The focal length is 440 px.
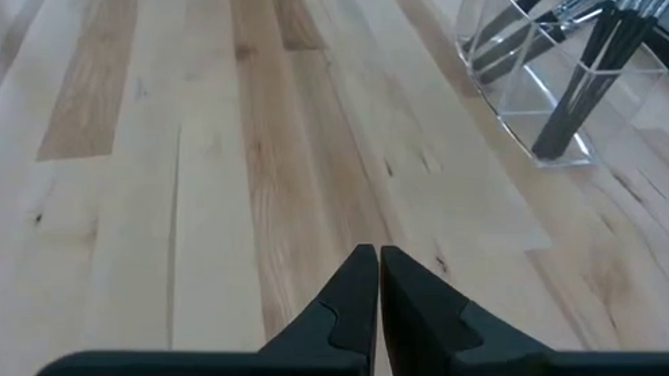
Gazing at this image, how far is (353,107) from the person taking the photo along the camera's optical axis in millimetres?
338

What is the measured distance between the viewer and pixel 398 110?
0.34 m

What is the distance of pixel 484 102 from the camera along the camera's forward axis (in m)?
0.36

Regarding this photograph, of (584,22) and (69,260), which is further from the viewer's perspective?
(584,22)

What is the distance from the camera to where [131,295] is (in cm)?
22.1

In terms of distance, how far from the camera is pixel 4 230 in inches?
9.51

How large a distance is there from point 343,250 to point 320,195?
4.3 centimetres

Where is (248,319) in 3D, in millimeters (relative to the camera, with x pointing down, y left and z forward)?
(65, 43, 218)

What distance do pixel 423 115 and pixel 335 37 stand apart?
0.13m

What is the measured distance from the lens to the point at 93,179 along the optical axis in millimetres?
272

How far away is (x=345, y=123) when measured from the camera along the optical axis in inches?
12.80

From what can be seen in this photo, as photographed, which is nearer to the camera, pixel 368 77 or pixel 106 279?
pixel 106 279

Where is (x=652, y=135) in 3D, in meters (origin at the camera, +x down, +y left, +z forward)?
(-0.041, -0.249, 0.342)

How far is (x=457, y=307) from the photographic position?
71mm

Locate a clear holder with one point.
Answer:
(548,61)

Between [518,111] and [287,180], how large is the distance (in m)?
0.18

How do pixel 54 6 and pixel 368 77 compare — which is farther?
pixel 54 6

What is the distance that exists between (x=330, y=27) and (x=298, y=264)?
0.868ft
